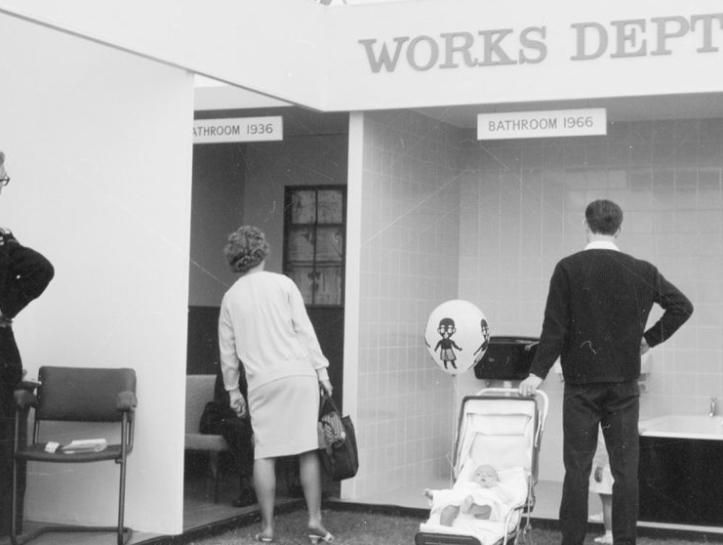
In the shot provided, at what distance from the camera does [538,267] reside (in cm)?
899

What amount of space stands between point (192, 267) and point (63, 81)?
383cm

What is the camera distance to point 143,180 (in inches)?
247

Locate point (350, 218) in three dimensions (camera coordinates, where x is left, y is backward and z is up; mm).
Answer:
(69, -7629, 351)

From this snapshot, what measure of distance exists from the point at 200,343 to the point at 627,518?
480 cm

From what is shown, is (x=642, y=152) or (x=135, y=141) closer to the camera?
(x=135, y=141)

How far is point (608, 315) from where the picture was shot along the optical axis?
5781 millimetres

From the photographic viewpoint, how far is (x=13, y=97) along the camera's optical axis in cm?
658

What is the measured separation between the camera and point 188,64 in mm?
6297

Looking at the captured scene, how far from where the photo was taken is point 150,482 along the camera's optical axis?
6.33m

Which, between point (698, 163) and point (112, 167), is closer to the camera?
point (112, 167)

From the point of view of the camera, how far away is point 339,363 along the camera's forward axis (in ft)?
28.2

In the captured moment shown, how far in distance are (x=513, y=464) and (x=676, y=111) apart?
3.27 meters

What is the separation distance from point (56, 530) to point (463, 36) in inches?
149

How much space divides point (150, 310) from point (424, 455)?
10.1ft

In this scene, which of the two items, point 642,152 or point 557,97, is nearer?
point 557,97

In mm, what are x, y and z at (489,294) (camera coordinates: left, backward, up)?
(-995, -9123, -171)

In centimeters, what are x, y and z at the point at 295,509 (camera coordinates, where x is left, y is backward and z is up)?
(42, -753, -150)

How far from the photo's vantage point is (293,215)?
10.1m

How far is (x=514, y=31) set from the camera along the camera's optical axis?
284 inches

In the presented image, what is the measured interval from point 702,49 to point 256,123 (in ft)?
9.28
